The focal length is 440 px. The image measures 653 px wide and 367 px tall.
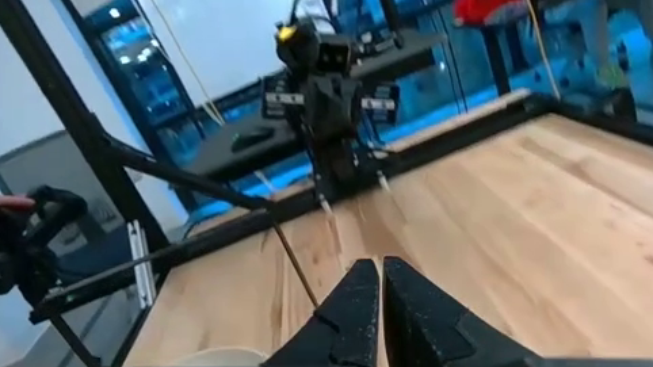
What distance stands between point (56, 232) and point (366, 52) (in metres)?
0.810

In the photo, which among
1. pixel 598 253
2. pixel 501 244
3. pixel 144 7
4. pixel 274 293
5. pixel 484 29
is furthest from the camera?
pixel 144 7

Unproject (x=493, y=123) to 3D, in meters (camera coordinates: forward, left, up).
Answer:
(0.768, -0.293, 0.104)

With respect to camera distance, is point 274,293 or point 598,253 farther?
point 274,293

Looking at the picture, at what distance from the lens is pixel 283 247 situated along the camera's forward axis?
0.687 metres

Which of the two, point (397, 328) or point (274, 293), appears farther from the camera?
point (274, 293)

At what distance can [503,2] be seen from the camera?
2.443m

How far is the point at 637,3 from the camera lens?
9.655 feet

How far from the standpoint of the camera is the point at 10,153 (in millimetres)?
2104

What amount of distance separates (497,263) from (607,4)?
3.198m

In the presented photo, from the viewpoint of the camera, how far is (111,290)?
79.7 centimetres

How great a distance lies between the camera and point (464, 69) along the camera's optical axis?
338.7 cm

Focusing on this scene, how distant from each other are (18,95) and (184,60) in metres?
1.003

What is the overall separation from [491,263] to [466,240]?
0.194 ft

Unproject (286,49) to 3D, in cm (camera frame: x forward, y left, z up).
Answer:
(61.5, 5.5, 18.4)

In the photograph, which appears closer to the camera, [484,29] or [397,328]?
[397,328]

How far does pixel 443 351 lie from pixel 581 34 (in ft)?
12.101

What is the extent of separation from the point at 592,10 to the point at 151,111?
10.416 feet

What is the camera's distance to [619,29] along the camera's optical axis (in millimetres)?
3200

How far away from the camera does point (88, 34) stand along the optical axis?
3.204m

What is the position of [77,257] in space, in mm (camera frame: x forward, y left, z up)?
(2163, 1218, -366)

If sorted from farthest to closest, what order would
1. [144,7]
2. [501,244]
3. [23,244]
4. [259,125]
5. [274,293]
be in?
[144,7]
[259,125]
[23,244]
[274,293]
[501,244]

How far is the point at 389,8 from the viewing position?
1.516m
